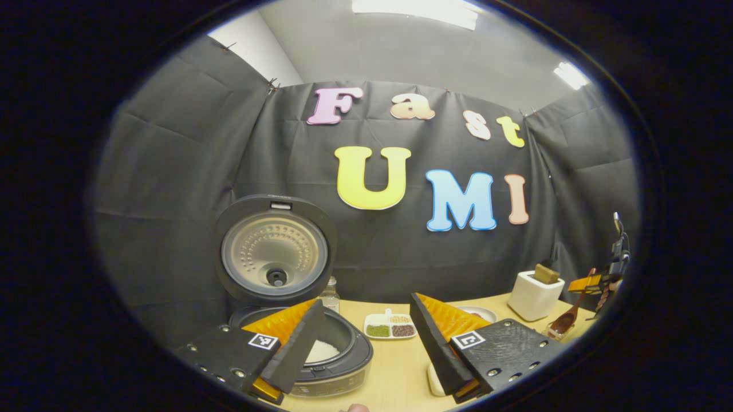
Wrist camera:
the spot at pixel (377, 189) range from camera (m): 0.805
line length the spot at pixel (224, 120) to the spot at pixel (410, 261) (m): 1.224
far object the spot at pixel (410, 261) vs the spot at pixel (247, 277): spot at pixel (410, 261)
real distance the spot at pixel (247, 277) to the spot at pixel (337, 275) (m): 0.515
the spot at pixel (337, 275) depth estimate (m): 0.751
